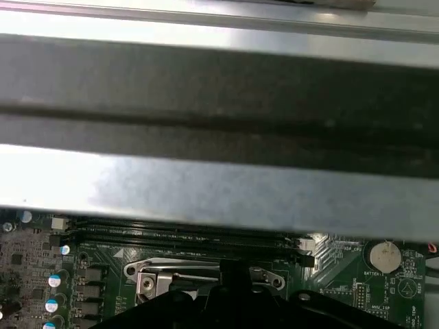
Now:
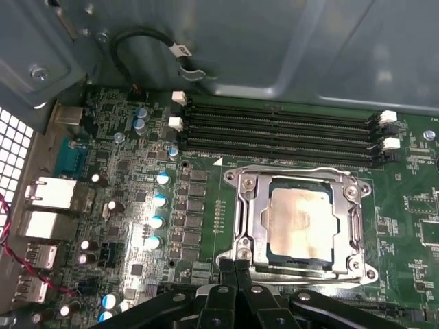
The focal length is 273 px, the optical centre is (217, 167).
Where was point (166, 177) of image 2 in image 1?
[58, 280]
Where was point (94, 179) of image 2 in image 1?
out of view
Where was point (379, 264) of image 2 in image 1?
out of view
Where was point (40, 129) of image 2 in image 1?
out of view
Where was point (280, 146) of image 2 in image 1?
[186, 236]
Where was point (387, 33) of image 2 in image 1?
[275, 172]
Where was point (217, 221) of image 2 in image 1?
hidden
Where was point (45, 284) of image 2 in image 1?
out of view
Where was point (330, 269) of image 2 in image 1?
out of view
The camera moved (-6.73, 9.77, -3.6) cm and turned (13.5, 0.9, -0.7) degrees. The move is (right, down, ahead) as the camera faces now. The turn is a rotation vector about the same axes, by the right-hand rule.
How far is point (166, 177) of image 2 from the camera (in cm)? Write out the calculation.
In image 1: (58, 280)
Lens distortion: small
With the camera's turn undone = (58, 280) rotated by (-13.5, -0.9, 0.7) degrees = (27, 365)
Disparity in y = 365 - 177 = 188 px
Pixels from centre = 365 - 167 = 198 px
Depth = (focal length · move down - pixels from centre · move ahead) / disparity = (273 · 9.77 - 198 · (-3.6)) / 188 = (2667.21 - (-712.8)) / 188 = 3380.01 / 188 = 18.0 cm
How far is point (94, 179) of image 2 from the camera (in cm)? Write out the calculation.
In image 1: out of view, so can't triangulate
Depth by eye ≈ 17.4 cm
